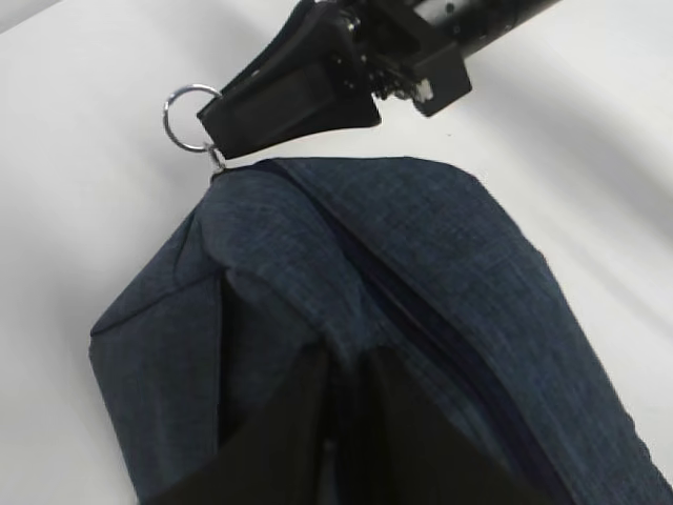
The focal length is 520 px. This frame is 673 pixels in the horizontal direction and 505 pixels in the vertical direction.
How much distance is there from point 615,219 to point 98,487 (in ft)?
1.350

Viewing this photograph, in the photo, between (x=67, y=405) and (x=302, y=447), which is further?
(x=67, y=405)

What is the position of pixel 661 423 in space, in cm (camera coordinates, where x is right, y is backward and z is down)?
(22.8, -36.4, 13.1)

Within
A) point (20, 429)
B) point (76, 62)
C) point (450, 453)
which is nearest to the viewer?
point (450, 453)

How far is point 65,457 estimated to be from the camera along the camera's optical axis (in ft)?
0.993

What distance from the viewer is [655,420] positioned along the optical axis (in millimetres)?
365

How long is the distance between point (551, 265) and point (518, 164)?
87 millimetres

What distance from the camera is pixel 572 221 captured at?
0.412 meters

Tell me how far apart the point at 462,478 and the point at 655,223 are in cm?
43.2

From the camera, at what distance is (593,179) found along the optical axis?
430mm

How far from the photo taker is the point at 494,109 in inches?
17.28

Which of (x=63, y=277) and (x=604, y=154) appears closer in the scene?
(x=63, y=277)

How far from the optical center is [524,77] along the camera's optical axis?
456mm

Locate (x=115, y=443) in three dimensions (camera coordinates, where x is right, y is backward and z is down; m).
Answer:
(-0.131, -0.309, 0.123)

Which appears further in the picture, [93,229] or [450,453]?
[93,229]

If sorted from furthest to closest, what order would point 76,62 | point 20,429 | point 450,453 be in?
point 76,62
point 20,429
point 450,453

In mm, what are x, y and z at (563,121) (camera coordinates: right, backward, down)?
(194, -446, -98)

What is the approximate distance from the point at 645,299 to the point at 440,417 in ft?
1.246

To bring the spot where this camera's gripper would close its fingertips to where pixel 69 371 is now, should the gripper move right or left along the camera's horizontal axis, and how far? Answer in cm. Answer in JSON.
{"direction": "left", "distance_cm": 16.6}

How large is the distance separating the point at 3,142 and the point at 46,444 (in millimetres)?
207

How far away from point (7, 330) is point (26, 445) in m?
0.070

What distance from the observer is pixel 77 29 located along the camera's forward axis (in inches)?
15.87

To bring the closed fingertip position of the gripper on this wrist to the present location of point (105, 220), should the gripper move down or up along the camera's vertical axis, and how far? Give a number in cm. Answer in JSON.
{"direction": "up", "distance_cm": 4.6}

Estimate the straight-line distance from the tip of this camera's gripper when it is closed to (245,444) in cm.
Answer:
4.7

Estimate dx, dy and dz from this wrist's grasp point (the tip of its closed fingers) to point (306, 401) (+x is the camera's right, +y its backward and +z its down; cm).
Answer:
(-0.8, 3.0, -0.7)

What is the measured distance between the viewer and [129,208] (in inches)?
14.25

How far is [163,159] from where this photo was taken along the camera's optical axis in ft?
1.238
